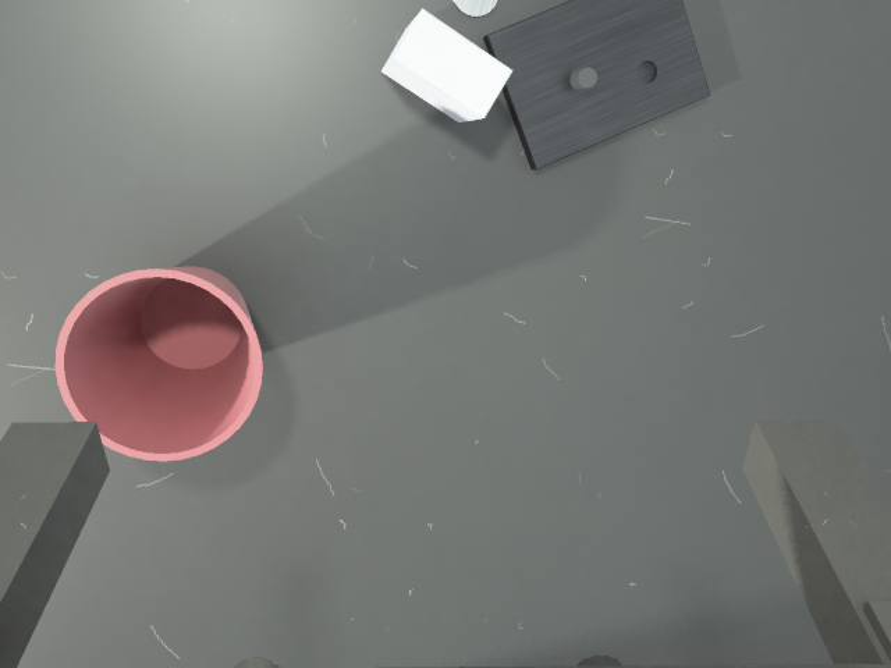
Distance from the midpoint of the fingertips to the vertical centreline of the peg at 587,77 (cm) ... 13.6 cm
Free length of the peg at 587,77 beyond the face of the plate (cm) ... 1.2 cm
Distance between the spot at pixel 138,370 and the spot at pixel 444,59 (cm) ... 19.0 cm
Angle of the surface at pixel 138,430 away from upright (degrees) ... 7°
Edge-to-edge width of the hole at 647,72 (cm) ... 1.0 cm
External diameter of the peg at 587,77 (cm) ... 0.9 cm
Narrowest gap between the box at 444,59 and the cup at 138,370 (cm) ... 11.3 cm
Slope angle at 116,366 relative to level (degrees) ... 83°
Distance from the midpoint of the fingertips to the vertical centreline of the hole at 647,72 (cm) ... 16.6 cm
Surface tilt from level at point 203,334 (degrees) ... 0°
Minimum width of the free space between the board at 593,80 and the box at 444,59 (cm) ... 0.7 cm
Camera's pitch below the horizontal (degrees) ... 74°
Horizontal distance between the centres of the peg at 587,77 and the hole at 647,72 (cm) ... 3.4 cm
